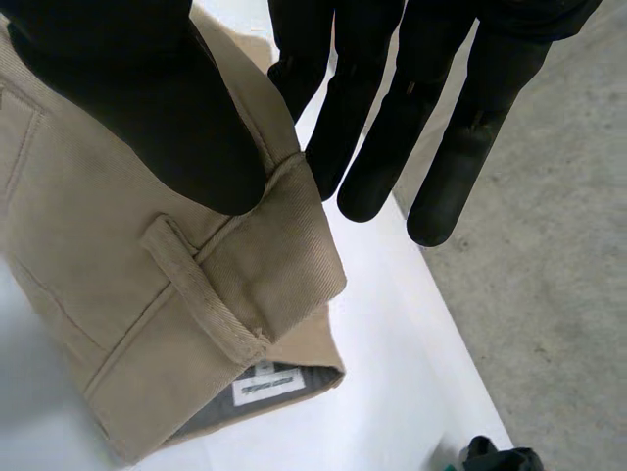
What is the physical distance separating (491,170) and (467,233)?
111mm

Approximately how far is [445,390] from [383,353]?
152 millimetres

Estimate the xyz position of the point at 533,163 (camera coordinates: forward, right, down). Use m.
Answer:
(0.602, 0.351, -0.108)

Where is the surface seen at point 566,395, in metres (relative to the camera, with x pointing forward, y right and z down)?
(0.593, 0.399, 0.254)

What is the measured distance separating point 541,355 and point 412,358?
0.268m

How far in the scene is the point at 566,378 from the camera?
1.943 ft

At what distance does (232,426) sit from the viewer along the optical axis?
25.9cm

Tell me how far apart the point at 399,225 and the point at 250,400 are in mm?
484

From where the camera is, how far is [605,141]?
1.803ft

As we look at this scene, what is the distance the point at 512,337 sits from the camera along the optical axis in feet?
2.076

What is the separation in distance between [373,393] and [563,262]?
39.8 centimetres

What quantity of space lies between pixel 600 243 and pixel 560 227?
0.179ft

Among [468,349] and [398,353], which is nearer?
[398,353]

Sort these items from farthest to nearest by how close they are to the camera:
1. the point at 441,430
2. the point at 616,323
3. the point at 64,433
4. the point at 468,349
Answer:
the point at 468,349 > the point at 616,323 > the point at 441,430 > the point at 64,433

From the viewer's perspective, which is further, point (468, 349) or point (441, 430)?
point (468, 349)

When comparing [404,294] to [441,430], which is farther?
[404,294]

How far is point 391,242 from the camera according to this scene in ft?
2.046

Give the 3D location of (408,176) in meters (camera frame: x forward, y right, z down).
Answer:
(0.718, 0.182, -0.104)

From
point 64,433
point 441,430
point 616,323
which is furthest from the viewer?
point 616,323

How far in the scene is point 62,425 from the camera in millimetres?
191

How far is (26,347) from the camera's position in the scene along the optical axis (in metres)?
0.196

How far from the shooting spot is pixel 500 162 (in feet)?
2.062

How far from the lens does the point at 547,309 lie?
602mm
